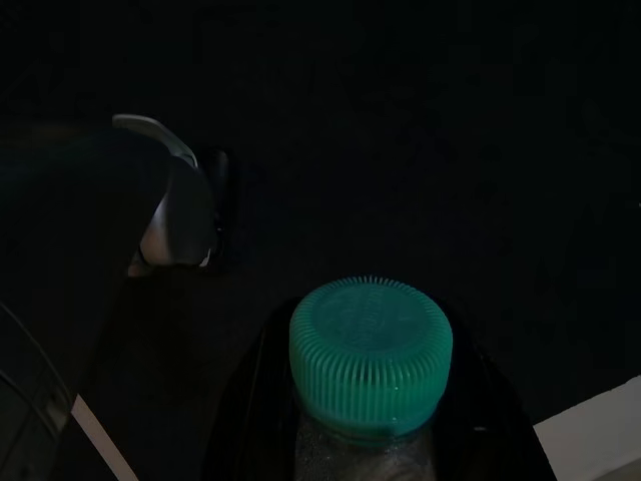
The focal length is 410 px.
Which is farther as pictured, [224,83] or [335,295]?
[224,83]

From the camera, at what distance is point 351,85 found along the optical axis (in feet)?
1.829

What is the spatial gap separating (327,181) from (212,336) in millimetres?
283

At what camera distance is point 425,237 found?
1.948 feet

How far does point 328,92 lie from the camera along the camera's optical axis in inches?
21.96

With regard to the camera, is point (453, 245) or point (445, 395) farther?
point (453, 245)

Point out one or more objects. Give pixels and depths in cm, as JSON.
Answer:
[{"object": "green ribbed cap", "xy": [371, 351], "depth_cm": 6.4}, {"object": "bottle", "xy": [366, 441], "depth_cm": 6.4}]

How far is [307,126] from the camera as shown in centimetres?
56.4

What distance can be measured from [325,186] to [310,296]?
20.03 inches

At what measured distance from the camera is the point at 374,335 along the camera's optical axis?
0.067 m

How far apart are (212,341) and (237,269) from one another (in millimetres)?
117

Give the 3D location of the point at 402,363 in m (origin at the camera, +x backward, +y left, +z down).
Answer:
(-0.063, -0.012, 0.020)

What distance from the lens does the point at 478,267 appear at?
601mm

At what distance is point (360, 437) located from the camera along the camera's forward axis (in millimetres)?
63

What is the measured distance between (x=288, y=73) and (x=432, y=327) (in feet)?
1.774

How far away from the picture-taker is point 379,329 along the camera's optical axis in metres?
0.068

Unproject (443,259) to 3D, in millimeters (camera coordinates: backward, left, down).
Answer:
(-598, -178, 34)
